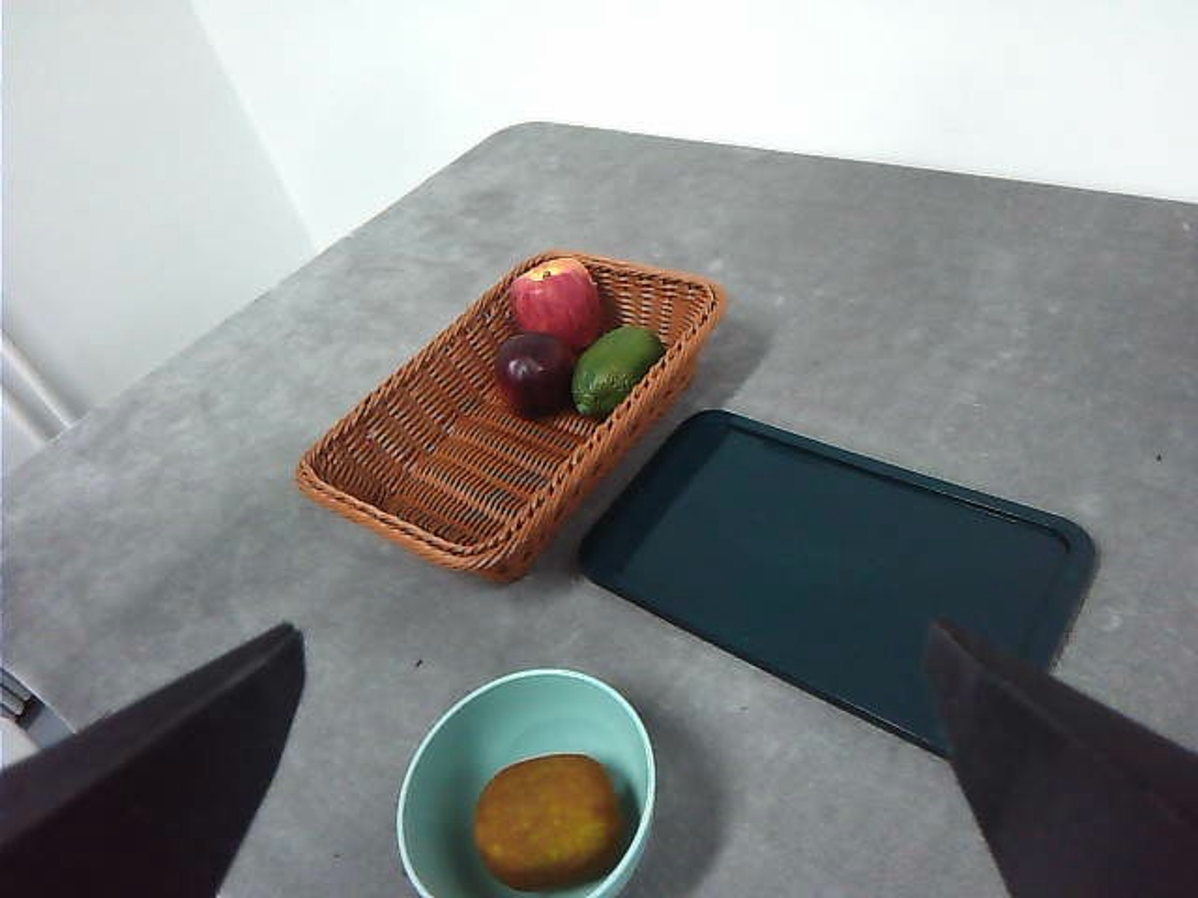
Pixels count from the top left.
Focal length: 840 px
**Question:** Can you estimate how wide the red fruit near (534,365) actually is (cm)? Answer in JSON.
**Answer:** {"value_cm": 5.3}

**Question:** Where along the depth axis is the mint-green ribbed bowl near (534,711), counting from the camera (cm)? Answer in JSON.
**Answer:** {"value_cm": 43.6}

**Question:** What's the spatial distance between the red apple near (555,300) and the mint-green ribbed bowl near (534,711) (cm)? Answer in JSON.
**Answer:** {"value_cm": 30.9}

**Question:** depth of the red apple near (555,300)
In cm, please. Answer in JSON.
**Answer:** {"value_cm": 62.4}

